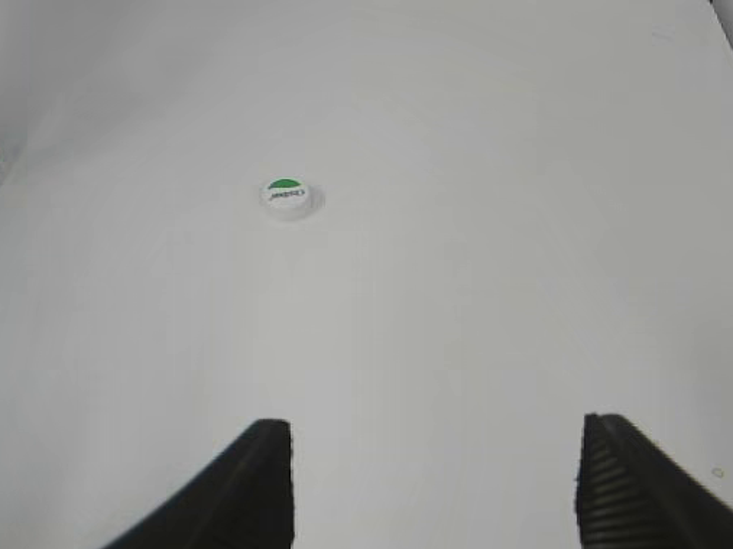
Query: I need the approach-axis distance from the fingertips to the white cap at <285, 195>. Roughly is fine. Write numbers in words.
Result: thirty-nine centimetres
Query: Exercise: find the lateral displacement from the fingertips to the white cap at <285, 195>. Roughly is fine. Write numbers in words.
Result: ten centimetres left
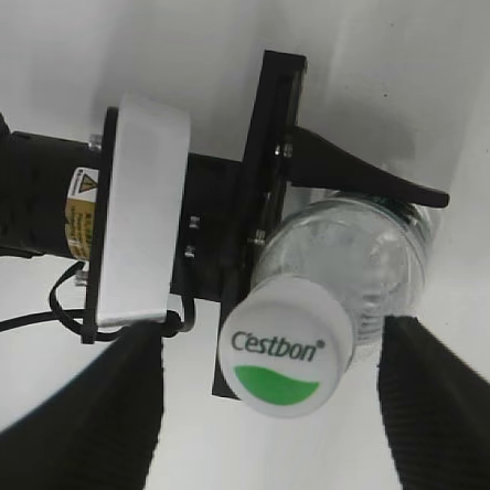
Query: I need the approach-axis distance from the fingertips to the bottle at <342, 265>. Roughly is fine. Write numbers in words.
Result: five centimetres
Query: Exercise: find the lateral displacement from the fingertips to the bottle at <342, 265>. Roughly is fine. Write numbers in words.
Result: two centimetres right
